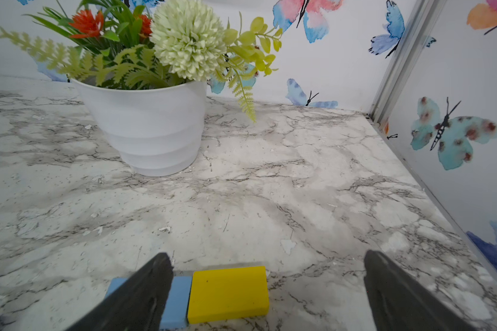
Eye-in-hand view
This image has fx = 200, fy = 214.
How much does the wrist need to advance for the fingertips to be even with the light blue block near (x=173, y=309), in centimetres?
Approximately 1.8 centimetres.
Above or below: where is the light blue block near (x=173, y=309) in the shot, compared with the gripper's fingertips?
The light blue block near (x=173, y=309) appears below the gripper's fingertips in the shot.
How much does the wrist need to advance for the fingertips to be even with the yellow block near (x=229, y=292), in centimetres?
Approximately 3.0 centimetres.
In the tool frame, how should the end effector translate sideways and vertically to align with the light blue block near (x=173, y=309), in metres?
It's 0.066 metres to the left and 0.072 metres down.
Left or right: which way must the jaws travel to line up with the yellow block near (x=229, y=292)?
Left.
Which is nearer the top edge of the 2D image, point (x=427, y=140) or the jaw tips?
Point (x=427, y=140) is nearer the top of the 2D image than the jaw tips.
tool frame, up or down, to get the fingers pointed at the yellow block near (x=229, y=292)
In the gripper's own frame, pointing straight at the yellow block near (x=229, y=292) requires the gripper to move down.
